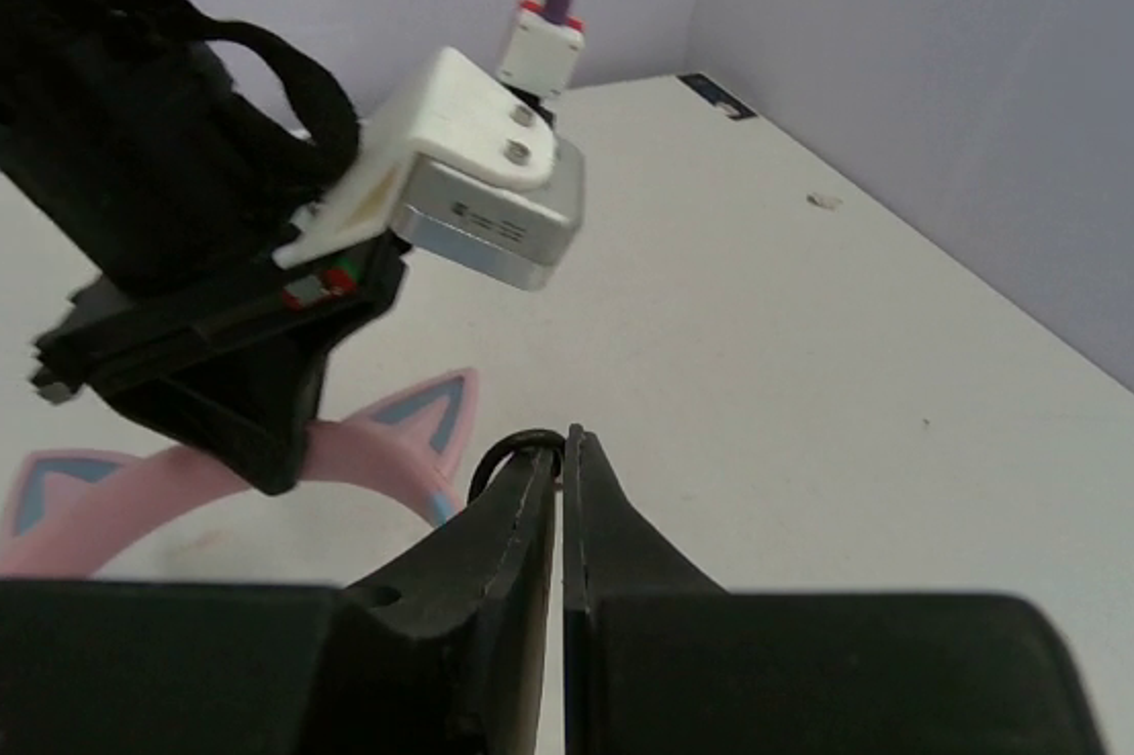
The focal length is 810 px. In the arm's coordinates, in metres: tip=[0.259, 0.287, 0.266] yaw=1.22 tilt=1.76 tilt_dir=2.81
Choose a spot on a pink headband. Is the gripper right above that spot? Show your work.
Pink headband: pixel (76, 504)
Going straight down, the gripper lands: below the image
Error right in the image ≈ -0.163 m
Error up in the image ≈ 0.078 m
Image right, in the arm's axes = (cos(yaw), sin(yaw)) = (cos(1.22), sin(1.22)) = (0.344, 0.939)
Image up, in the arm's axes = (-sin(yaw), cos(yaw)) = (-0.939, 0.344)
Move = error right × image right + error up × image up = -0.163 × (0.344, 0.939) + 0.078 × (-0.939, 0.344) = (-0.129, -0.126) m
Target = tip + move = (0.259, 0.287) + (-0.129, -0.126) = (0.130, 0.161) m
Distance to move = √((-0.129)² + (-0.126)²) = 0.180 m
Lined up (within 0.02 m)? 0.180 ≥ 0.02, so no
